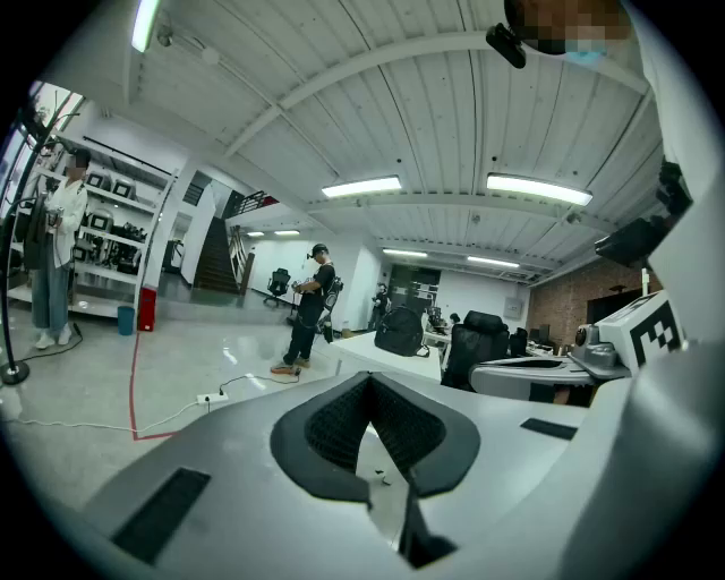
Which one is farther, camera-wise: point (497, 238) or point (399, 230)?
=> point (399, 230)
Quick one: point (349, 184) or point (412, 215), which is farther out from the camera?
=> point (412, 215)
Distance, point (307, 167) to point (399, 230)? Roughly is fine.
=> 2.5 m
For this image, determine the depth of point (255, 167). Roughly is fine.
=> 2.4 m
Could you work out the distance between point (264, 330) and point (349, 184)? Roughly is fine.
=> 2.9 m
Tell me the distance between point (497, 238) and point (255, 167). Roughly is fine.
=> 4.9 m
